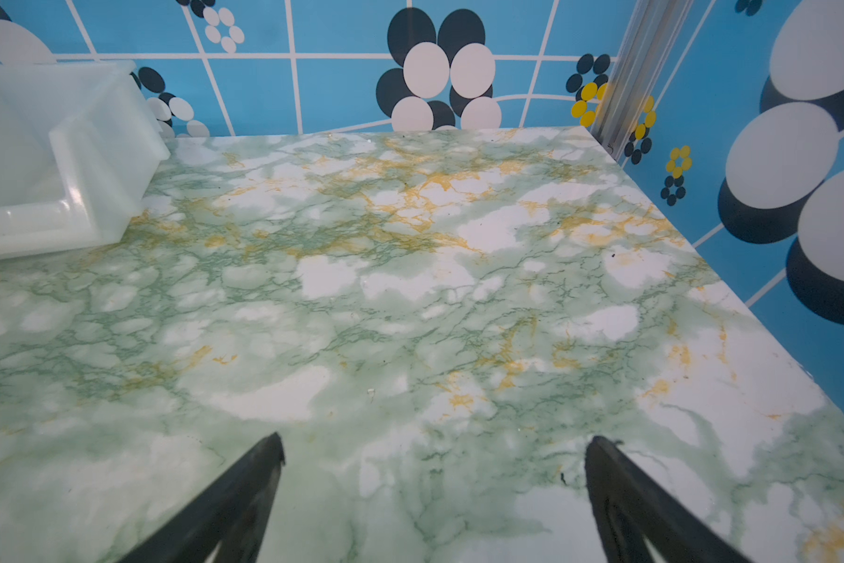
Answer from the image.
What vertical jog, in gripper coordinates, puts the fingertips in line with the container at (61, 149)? Up: 0.062m
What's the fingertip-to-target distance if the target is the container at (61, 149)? Roughly 0.296m
